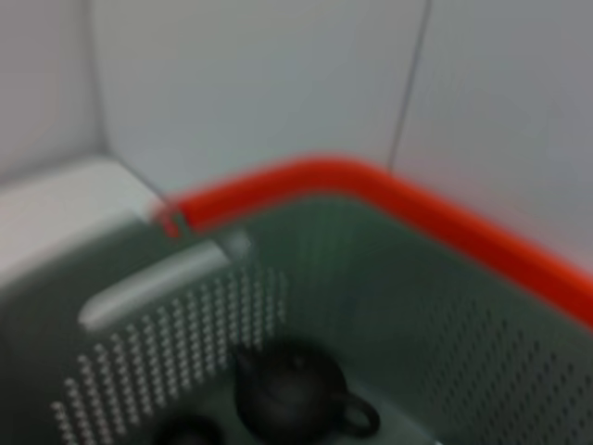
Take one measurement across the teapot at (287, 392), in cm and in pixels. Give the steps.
Real size ≈ 7.9 cm
Edge pixels: (235, 399), (347, 385)
Size in pixels = sqrt((347 - 235)^2 + (399 - 385)^2) = 113 px
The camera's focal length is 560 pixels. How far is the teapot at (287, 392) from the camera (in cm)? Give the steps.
Distance from the camera = focal length * real size / size in pixels = 560 * 7.9 / 113 = 39.2 cm
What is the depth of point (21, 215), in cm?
57.7
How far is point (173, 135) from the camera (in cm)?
56.5
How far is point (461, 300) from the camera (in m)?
0.337
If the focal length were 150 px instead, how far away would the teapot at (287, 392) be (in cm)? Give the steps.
Distance from the camera = focal length * real size / size in pixels = 150 * 7.9 / 113 = 10.5 cm
